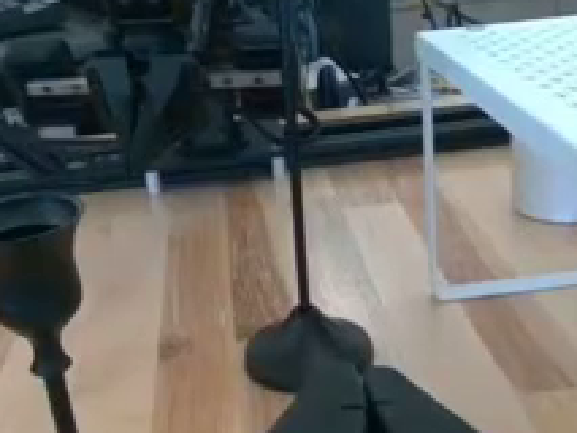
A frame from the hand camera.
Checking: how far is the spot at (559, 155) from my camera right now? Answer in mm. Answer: 287
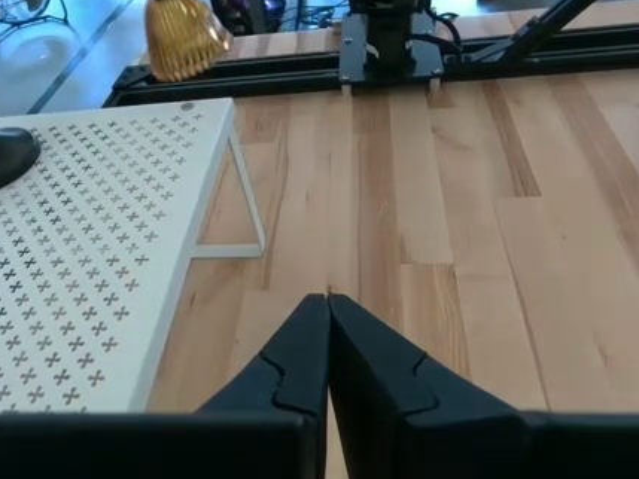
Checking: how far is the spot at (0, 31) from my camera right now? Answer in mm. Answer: 3518
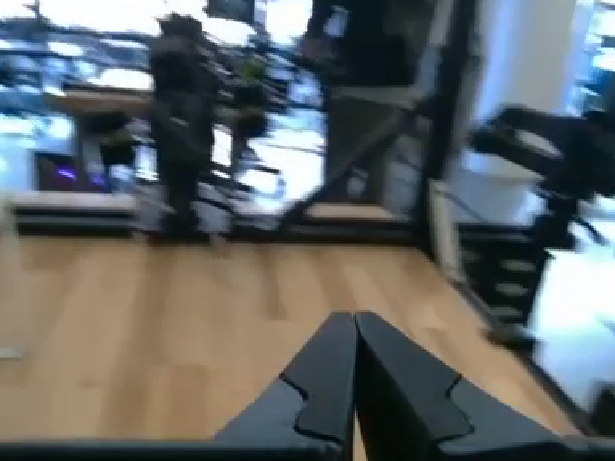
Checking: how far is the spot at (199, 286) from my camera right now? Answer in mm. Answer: 648
